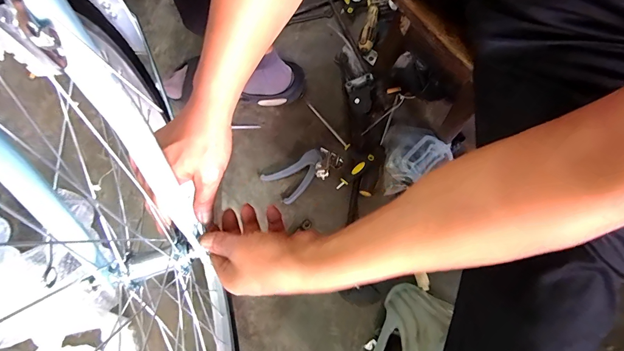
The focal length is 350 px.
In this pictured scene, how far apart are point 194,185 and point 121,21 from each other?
0.887 ft

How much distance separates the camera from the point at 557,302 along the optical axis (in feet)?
1.031

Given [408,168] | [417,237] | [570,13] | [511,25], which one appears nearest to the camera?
[417,237]

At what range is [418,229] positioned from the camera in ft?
0.891

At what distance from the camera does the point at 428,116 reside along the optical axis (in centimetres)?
70.3

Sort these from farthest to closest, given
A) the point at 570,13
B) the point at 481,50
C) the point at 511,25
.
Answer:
the point at 481,50 → the point at 511,25 → the point at 570,13

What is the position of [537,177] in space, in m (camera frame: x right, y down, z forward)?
(0.151, 0.001, 0.227)

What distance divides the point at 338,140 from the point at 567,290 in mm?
460

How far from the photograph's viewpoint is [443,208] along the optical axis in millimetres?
266

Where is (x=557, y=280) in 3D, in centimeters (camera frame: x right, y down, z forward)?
(22.5, 9.5, 31.2)

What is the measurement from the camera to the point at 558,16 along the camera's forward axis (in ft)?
1.024

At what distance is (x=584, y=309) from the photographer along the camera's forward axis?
303 millimetres

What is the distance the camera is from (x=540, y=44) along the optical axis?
34.2 centimetres

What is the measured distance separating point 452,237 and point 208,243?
0.246 metres

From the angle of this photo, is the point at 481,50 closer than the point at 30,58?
No

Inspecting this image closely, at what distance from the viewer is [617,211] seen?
0.210m

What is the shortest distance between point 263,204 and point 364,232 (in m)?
0.407

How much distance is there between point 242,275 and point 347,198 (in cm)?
37.5

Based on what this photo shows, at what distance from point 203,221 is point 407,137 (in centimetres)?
43.0

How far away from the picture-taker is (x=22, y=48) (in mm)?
183

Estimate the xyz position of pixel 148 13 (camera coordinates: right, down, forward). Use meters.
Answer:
(-0.364, -0.363, 0.777)

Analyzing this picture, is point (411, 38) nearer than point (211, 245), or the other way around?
point (211, 245)

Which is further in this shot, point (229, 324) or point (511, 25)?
point (229, 324)
